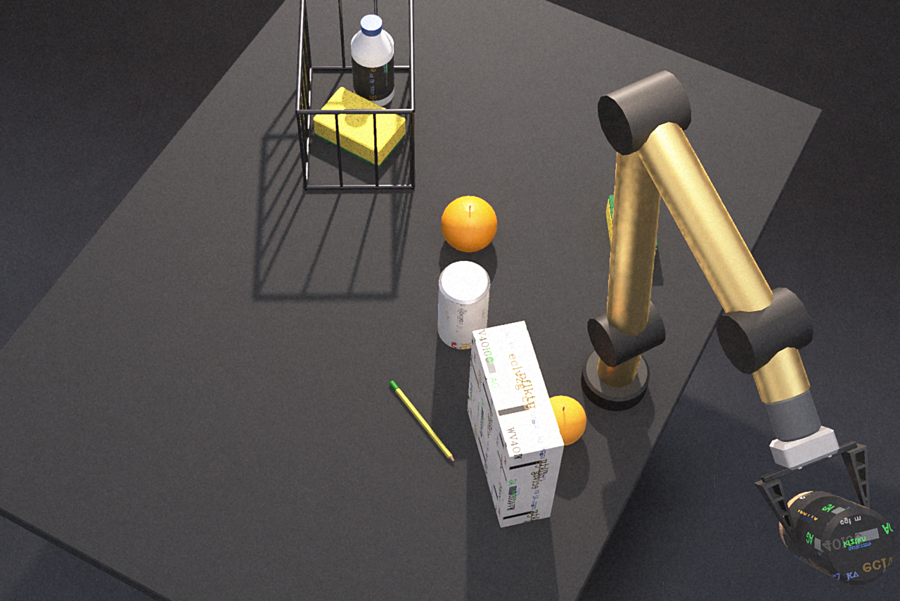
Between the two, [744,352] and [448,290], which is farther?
[448,290]

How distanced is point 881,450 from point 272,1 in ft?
5.17

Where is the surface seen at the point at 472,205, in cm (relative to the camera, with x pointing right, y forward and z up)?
(3.1, 194.5, 13.0)

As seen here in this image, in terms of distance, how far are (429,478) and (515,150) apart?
0.54 m

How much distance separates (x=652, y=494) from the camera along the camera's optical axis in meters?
2.48

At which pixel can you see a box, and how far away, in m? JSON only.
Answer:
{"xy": [513, 424], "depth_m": 1.621}

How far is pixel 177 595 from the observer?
1.71 metres

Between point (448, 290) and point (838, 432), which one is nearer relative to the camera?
point (448, 290)

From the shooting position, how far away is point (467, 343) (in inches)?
74.30

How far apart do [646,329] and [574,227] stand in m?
0.32

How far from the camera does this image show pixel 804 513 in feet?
4.87

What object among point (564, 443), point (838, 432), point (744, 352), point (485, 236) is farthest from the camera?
point (838, 432)

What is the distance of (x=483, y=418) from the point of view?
5.689ft

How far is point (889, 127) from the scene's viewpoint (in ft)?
9.62

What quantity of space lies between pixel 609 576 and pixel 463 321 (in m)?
0.76

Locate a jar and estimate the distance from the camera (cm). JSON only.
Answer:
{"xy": [839, 538], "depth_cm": 141.7}

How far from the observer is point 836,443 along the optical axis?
1.46 m

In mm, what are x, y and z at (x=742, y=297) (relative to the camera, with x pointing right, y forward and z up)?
(299, 1448, 3)

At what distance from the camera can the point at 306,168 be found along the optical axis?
6.731ft
